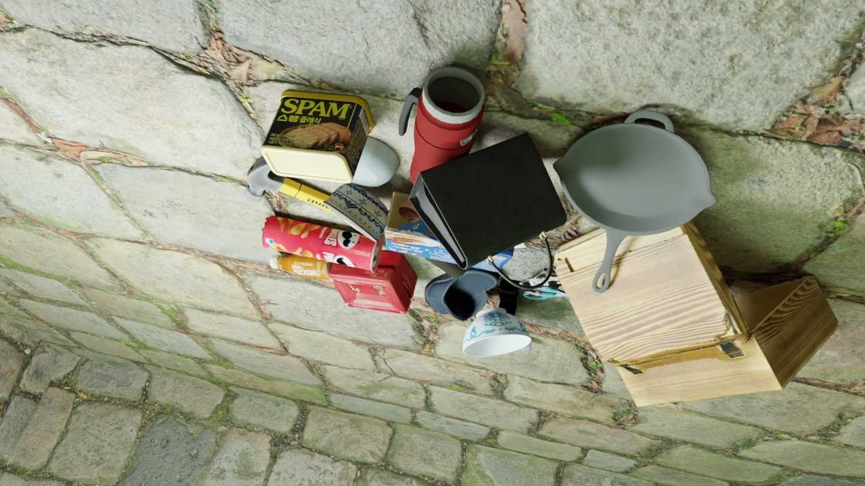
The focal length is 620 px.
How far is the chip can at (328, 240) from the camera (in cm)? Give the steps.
Edges: (262, 229), (380, 255)
Real span parallel to the image plane ≈ 24.2 cm
Apparent span = √((380 - 262)² + (255 - 229)²) = 121 px
Depth = focal length × real span / apparent span = 620 × 24.2 / 121 = 124.0 cm
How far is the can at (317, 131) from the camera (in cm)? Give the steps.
Edges: (266, 135), (369, 135)
Real span parallel to the image plane ≈ 14.9 cm
Apparent span = 369 - 266 = 103 px
Depth = focal length × real span / apparent span = 620 × 14.9 / 103 = 89.7 cm
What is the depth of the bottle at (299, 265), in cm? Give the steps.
Edges: (269, 261), (328, 271)
Real span parallel to the image plane ≈ 13.2 cm
Apparent span = √((328 - 269)² + (271 - 261)²) = 60 px
Depth = focal length × real span / apparent span = 620 × 13.2 / 60 = 136.4 cm
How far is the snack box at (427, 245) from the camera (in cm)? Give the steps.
Edges: (388, 220), (514, 250)
Real span parallel to the image plane ≈ 21.4 cm
Apparent span = √((514 - 388)² + (250 - 220)²) = 130 px
Depth = focal length × real span / apparent span = 620 × 21.4 / 130 = 102.1 cm
